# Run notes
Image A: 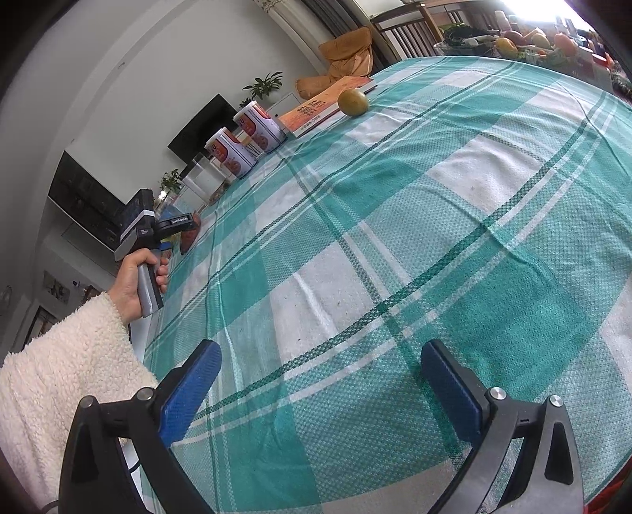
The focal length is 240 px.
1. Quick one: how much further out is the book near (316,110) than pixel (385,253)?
24.2 centimeters
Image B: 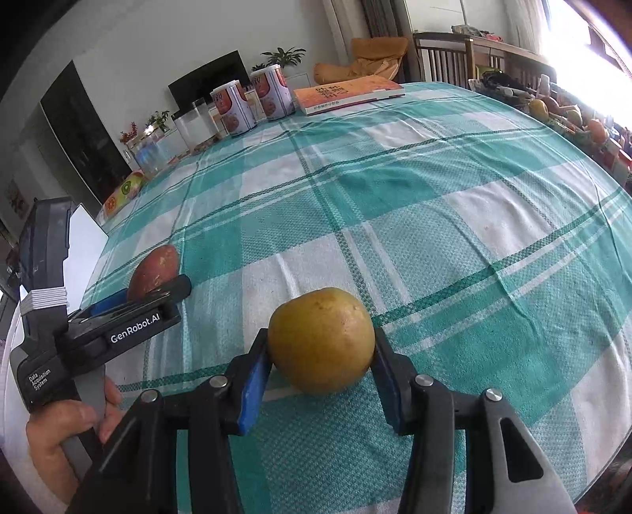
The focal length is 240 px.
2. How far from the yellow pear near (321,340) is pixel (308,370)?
1.4 centimeters
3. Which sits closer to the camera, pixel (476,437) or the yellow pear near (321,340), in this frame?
pixel (476,437)
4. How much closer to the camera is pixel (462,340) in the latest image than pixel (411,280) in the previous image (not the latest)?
3.1 centimeters
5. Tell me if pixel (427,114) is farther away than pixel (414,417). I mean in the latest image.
yes
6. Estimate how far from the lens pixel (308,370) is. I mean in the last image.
9.2 centimeters
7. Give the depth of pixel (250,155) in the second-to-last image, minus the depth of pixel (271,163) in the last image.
20.3 centimeters
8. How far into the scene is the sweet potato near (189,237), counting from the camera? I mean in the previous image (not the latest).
46.5 centimeters
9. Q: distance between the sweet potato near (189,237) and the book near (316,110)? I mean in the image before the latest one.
37.1 centimeters
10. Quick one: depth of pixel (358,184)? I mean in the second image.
21.0 centimeters
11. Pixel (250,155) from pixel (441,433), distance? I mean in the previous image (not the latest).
57.0 centimeters
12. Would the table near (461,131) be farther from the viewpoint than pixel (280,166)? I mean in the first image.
no
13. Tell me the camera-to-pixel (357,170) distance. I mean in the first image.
24.0 centimeters
